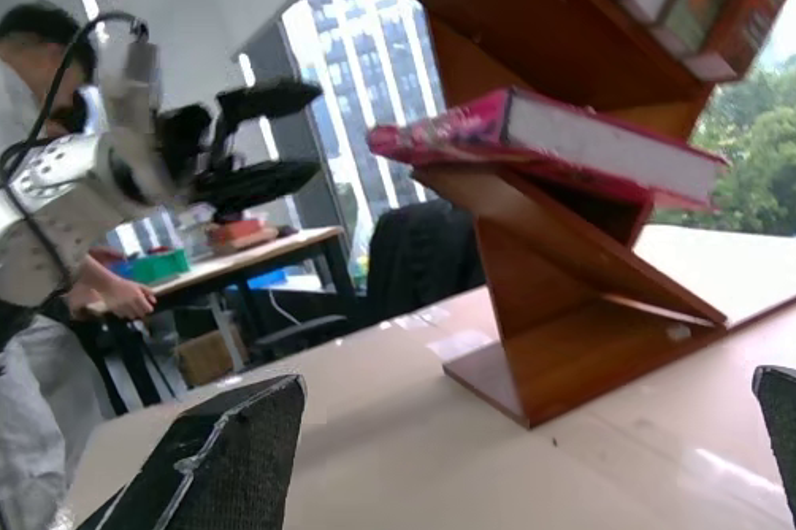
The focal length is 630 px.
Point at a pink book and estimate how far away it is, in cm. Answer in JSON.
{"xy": [603, 156], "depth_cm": 36.1}
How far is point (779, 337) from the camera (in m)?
0.48
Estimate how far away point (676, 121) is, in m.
0.47
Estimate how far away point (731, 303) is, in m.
0.56
